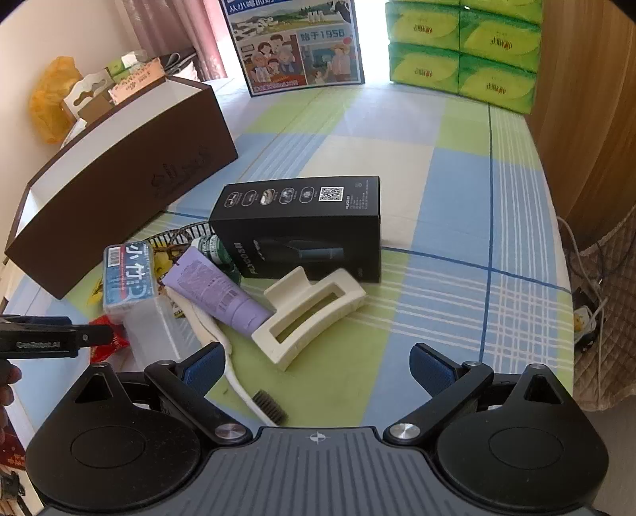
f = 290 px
**Question:** Between point (396, 106) and the cream hair clip at (308, 314), what's the distance?
A) 9.5 inches B) 14.5 inches
**Answer:** B

**Question:** Between point (264, 110) and point (262, 45), what's the distance?
A) 3.3 inches B) 5.1 inches C) 2.2 inches D) 1.4 inches
**Answer:** B

**Question:** Between point (316, 307) and point (432, 44), what's the distance?
A) 18.3 inches B) 11.9 inches C) 28.0 inches
**Answer:** A

**Question:** Between point (313, 180) and point (312, 314), what's the distance?
A) 4.0 inches B) 7.1 inches
**Answer:** A

**Question:** Which one's further back, point (313, 180) or point (432, 44)?
A) point (432, 44) B) point (313, 180)
**Answer:** A

**Question:** Range to the cream hair clip at (308, 314)?
A) 6.0 inches B) 8.8 inches C) 2.8 inches D) 4.1 inches
**Answer:** B

